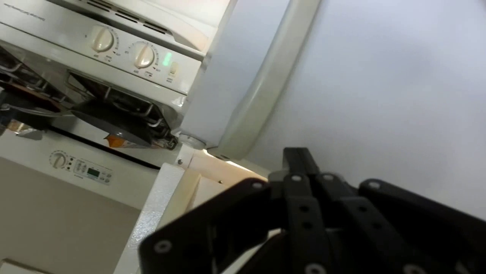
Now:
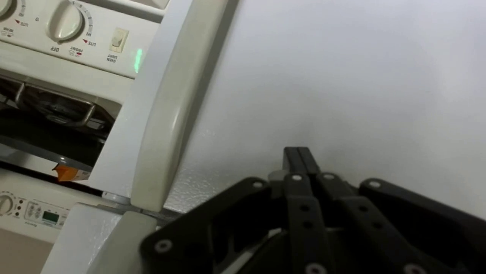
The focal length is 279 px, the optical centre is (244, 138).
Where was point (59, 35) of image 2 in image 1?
[141, 64]
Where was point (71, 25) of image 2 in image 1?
[148, 58]
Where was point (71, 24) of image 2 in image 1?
[148, 58]
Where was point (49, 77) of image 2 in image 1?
[132, 88]
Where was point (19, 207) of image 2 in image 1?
[70, 163]
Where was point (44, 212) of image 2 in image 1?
[89, 169]
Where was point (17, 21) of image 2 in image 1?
[114, 52]
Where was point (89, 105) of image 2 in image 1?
[149, 104]
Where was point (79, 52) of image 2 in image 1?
[150, 75]
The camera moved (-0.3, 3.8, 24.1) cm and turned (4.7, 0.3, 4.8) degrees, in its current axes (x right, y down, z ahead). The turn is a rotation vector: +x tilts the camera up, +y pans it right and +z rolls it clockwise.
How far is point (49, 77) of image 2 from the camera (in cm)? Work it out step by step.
Match in image 1: (132, 88)
Lens distortion: small
Corrected for the turn = (132, 88) rotated by (-4.7, -0.3, -4.8) degrees = (129, 121)
Parallax in x = 129 − 49 = 80 px
Pixels from centre = 129 − 244 = -115 px
Depth = (focal length × move right − pixels from centre × move ahead) ÷ parallax = (279 × (-0.3) − (-115) × 24.1) ÷ 80 = (-83.7 − (-2771.5)) ÷ 80 = 2687.8 ÷ 80 = 33.6 cm
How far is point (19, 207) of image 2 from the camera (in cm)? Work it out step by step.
Match in image 1: (70, 163)
Lens distortion: small
Corrected for the turn = (70, 163) rotated by (-4.7, -0.3, -4.8) degrees = (69, 201)
Parallax in x = 69 − 19 = 50 px
Pixels from centre = 69 − 244 = -175 px
Depth = (focal length × move right − pixels from centre × move ahead) ÷ parallax = (279 × (-0.3) − (-175) × 24.1) ÷ 50 = (-83.7 − (-4217.5)) ÷ 50 = 4133.8 ÷ 50 = 82.7 cm
